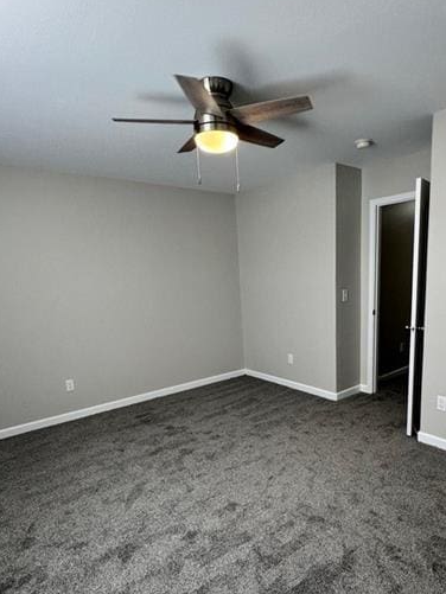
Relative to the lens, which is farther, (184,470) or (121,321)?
(121,321)

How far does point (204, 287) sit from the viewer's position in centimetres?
499

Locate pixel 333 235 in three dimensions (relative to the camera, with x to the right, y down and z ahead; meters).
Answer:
(1.19, -0.62, 3.98)

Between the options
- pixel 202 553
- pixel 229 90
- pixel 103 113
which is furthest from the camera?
pixel 103 113

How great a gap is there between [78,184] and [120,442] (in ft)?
8.62

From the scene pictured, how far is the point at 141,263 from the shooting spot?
14.8 ft

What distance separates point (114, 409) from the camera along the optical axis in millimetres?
4276

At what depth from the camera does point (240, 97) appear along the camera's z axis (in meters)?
2.46

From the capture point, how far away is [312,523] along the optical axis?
2.03 m

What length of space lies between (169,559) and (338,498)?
3.67 ft

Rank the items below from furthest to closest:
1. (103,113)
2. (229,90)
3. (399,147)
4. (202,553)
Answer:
(399,147)
(103,113)
(229,90)
(202,553)

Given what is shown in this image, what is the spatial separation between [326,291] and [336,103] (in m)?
1.97

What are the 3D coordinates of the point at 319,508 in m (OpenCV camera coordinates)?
(0.62, 1.35, 2.17)

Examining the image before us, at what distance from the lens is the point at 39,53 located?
6.83 feet

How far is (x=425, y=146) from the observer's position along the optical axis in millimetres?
3453

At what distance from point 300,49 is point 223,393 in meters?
3.57

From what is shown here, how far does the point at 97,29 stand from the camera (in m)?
1.89

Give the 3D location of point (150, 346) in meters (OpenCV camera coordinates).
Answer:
(-0.86, 0.64, 4.57)

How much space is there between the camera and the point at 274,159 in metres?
3.75

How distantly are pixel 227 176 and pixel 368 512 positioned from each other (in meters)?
3.52

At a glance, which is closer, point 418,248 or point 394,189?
point 418,248

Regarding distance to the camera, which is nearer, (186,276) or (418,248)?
(418,248)

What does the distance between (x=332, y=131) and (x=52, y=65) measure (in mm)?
1916
